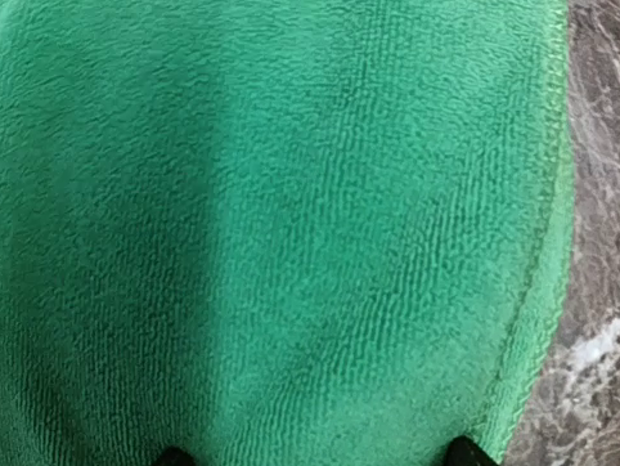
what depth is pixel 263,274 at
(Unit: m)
Approximately 0.085 m.
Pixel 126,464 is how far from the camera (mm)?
Somewhere near 86 mm.
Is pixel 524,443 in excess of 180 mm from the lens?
no
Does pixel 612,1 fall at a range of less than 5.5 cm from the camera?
no
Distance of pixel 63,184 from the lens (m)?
Looks like 0.083 m.
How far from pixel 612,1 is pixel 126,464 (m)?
That's roughly 0.168 m.
